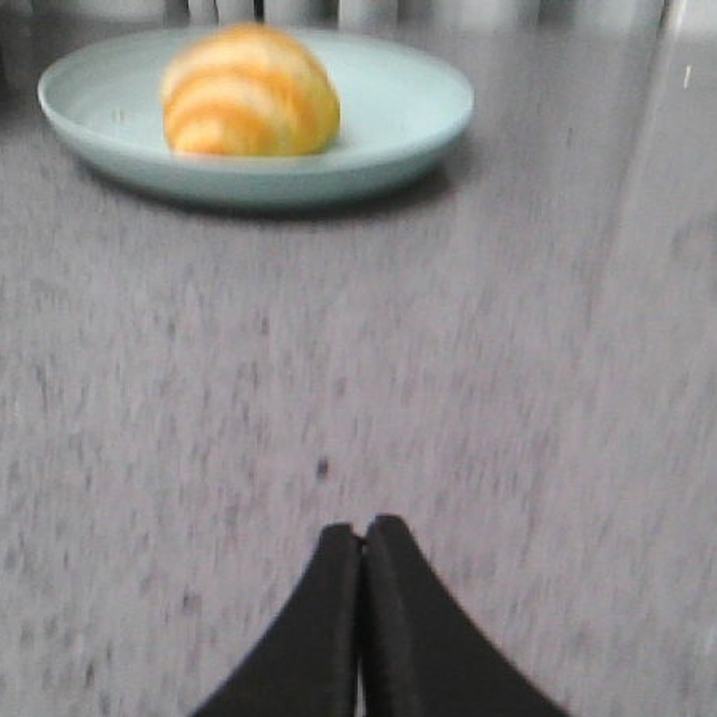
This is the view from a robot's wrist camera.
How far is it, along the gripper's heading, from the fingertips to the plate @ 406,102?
Roughly 13.7 inches.
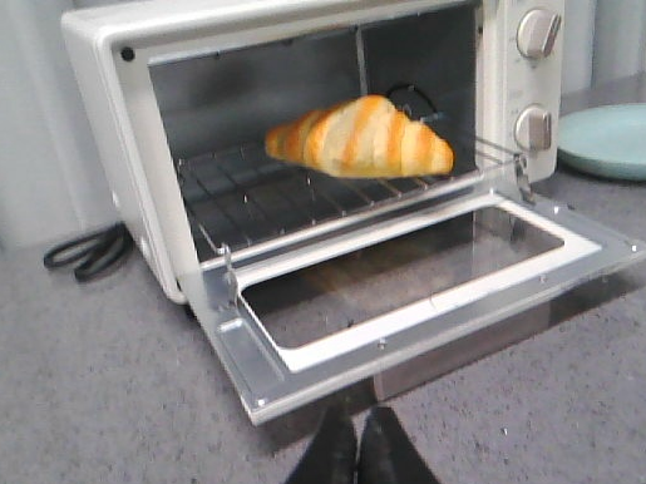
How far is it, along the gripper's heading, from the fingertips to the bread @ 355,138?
Roughly 14.2 inches.
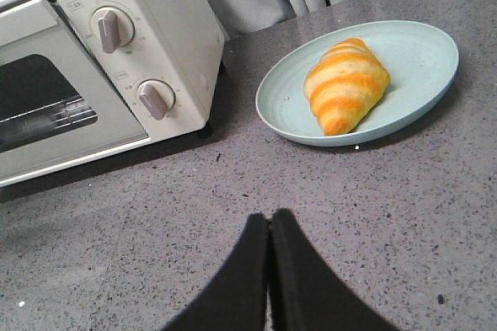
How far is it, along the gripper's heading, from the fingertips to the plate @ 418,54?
Roughly 13.0 inches.
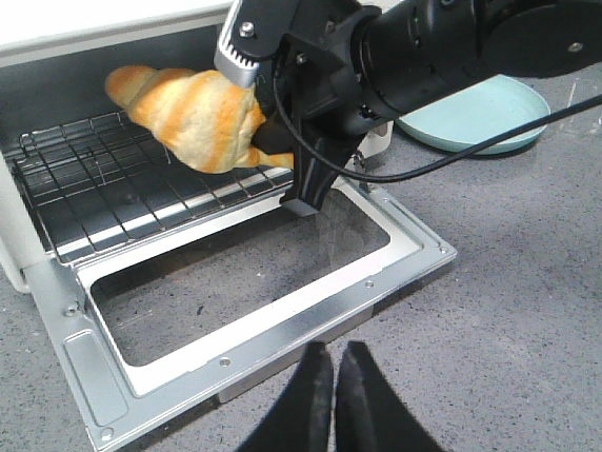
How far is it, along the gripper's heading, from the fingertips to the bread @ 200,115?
Roughly 10.6 inches.
